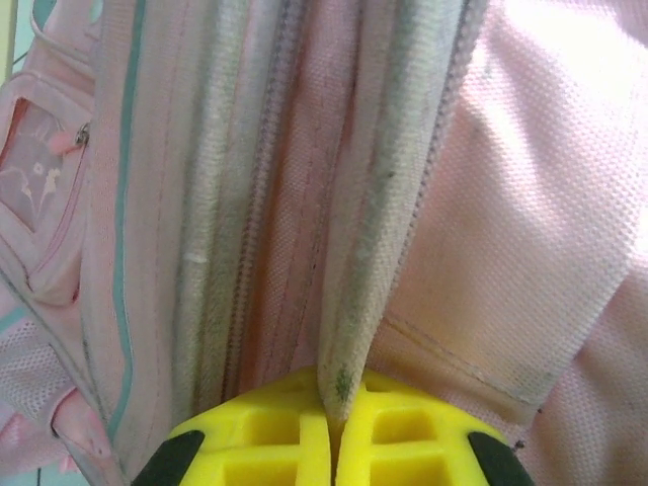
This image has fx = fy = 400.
The spot at pixel (223, 152) lies at roughly 3.3 in from the camera.
The backpack near (527, 203) sits 2.6 in from the camera.
Straight-line distance, the spot at pixel (236, 224) to the backpack near (527, 203): 2.3 in.
Along the optical axis, the spot at pixel (49, 216) is offset behind the spot at pixel (585, 249) by 6.4 in.
The picture puts the spot at pixel (236, 224) at a depth of 3.5 in.
For the spot at pixel (577, 300) versus the spot at pixel (45, 160), the deeper object is the spot at pixel (45, 160).
